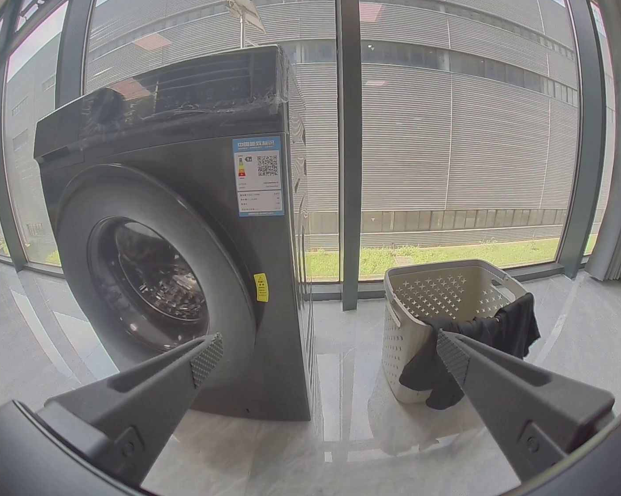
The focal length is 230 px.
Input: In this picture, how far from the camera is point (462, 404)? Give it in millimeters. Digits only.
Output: 529
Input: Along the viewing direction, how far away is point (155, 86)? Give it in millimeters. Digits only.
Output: 243
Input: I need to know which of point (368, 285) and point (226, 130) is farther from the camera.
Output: point (368, 285)
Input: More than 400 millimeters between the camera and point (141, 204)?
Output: No.
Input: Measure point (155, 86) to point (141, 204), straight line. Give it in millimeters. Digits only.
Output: 172
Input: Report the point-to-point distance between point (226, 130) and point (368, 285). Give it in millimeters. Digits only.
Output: 955
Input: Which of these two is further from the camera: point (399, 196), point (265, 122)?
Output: point (399, 196)
